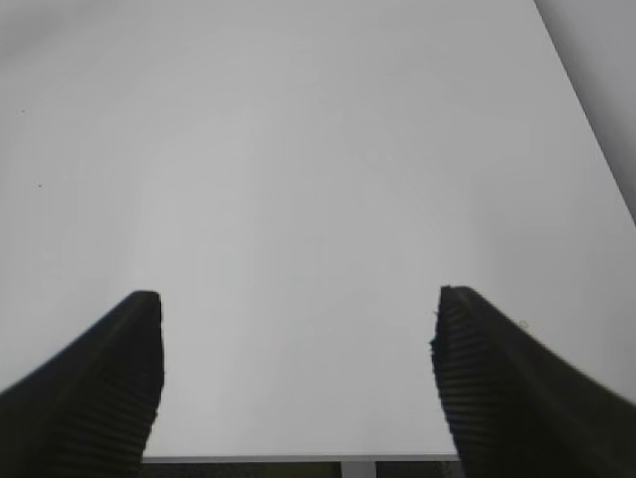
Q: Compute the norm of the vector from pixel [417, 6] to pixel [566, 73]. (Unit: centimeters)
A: Around 16.6 cm.
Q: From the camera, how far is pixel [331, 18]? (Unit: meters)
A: Around 0.556 m.
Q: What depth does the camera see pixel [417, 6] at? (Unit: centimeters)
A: Around 58.6 cm.
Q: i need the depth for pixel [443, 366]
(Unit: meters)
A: Around 0.117 m.
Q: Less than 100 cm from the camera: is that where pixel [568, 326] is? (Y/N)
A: Y.
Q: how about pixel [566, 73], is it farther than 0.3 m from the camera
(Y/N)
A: Y.
